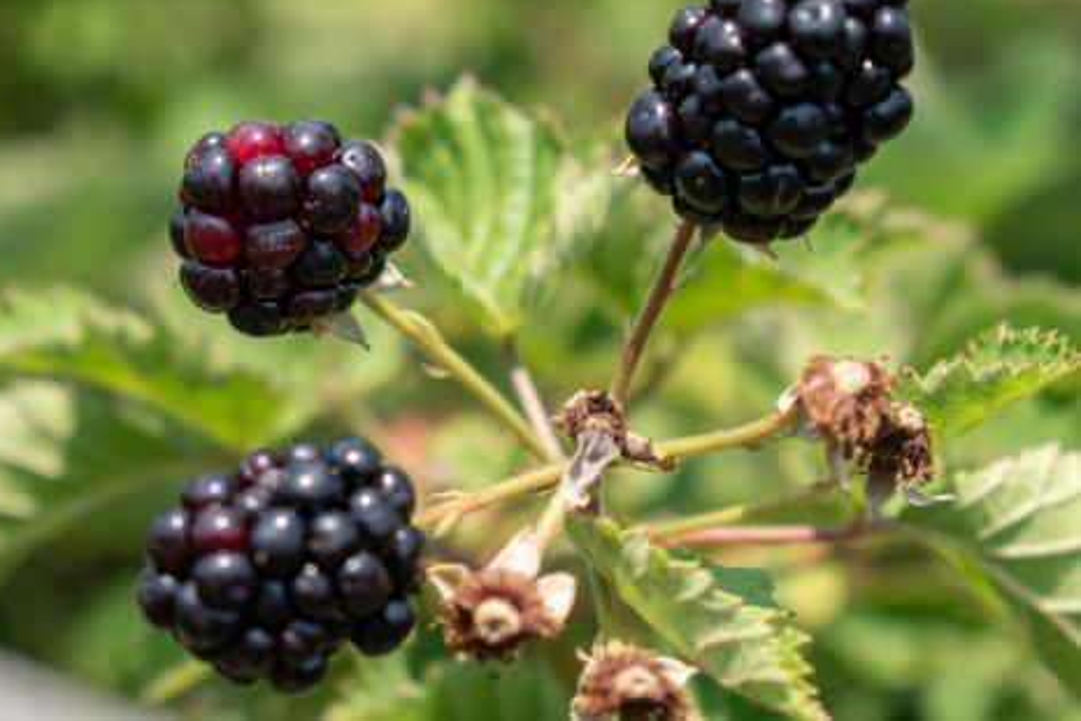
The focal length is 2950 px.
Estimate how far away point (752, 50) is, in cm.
21.4
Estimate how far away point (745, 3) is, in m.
0.214
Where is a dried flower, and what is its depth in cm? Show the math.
Pixel: (863, 429)
Edges: (805, 366), (928, 501)
Apparent size = sqrt((928 - 805)^2 + (501 - 366)^2) = 183 px
Actual size ≈ 1.3 cm
Depth = focal length * actual size / apparent size = 2950 * 1.3 / 183 = 21.0 cm
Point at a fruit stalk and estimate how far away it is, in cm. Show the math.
Pixel: (649, 312)
Edges: (614, 403), (686, 219)
Apparent size = sqrt((686 - 614)^2 + (403 - 219)^2) = 198 px
Actual size ≈ 1.5 cm
Depth = focal length * actual size / apparent size = 2950 * 1.5 / 198 = 22.3 cm
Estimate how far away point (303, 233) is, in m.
0.219
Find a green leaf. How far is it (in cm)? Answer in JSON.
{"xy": [119, 361], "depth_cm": 26.3}
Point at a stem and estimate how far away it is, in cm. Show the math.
Pixel: (779, 533)
Edges: (656, 540), (893, 526)
Apparent size = sqrt((893 - 656)^2 + (540 - 526)^2) = 237 px
Actual size ≈ 1.9 cm
Depth = focal length * actual size / apparent size = 2950 * 1.9 / 237 = 23.6 cm
